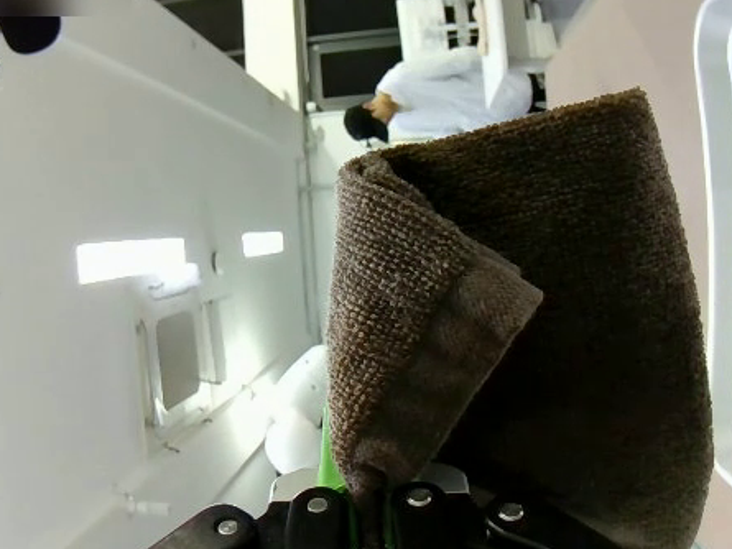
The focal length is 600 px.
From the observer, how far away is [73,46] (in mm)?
2418

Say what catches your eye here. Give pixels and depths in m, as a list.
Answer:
- brown cloth [560, 306]: 0.116 m

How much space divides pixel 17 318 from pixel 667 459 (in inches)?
93.00

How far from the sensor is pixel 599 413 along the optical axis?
11.9cm

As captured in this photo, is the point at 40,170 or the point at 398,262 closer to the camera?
the point at 398,262

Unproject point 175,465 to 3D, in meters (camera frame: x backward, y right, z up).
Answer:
(-3.061, -1.033, -1.054)

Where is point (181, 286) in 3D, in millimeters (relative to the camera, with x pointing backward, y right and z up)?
(-3378, -1067, -76)

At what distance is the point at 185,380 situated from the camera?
330.9cm

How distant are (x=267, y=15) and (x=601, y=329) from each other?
5.852 m

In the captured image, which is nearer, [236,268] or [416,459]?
[416,459]

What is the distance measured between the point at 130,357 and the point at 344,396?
2944 mm

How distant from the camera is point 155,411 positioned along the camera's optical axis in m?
2.946

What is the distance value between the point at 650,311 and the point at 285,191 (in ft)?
17.814

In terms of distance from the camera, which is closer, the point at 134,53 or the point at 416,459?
the point at 416,459

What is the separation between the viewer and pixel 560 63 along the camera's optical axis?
988 mm

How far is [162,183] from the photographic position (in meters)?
3.258

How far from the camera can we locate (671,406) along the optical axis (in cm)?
11.7

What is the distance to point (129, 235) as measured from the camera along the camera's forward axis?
2887 mm
